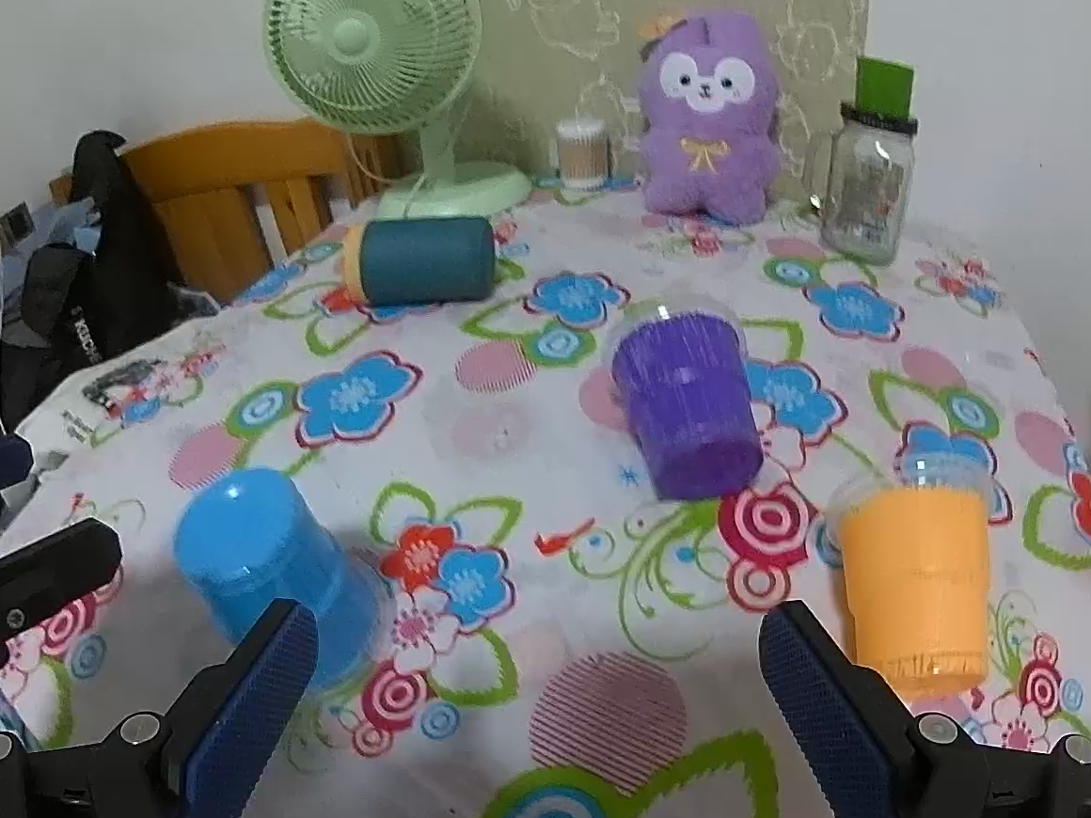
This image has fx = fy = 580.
Q: Using pixel coordinates with the origin at the top-left corner, does the purple cup seen at (680, 373) have a smaller x value than the blue cup seen at (251, 542)?
A: no
Q: If someone named the wrong side of the purple cup seen at (680, 373) for the green fan seen at (371, 12) from the camera's view, which side would a correction say: left or right?
A: left
Q: If the camera can't move and both are equally far away, which of the purple cup seen at (680, 373) or the purple plush toy seen at (711, 156) would need a more wide-angle setting to fill the picture?
A: the purple plush toy
Q: In OpenGL-style texture coordinates with v = 0 at the bottom of the image, which has the smaller v, the blue cup seen at (251, 542) or the green fan seen at (371, 12)?
A: the blue cup
Q: Starting a slow upward pan at the bottom of the picture, which would a viewer see before the other: the purple plush toy seen at (711, 156) or the green fan seen at (371, 12)?
A: the purple plush toy
Q: Does a rightward nudge carry the blue cup seen at (251, 542) toward the centre or away from the centre of the image?
A: toward the centre
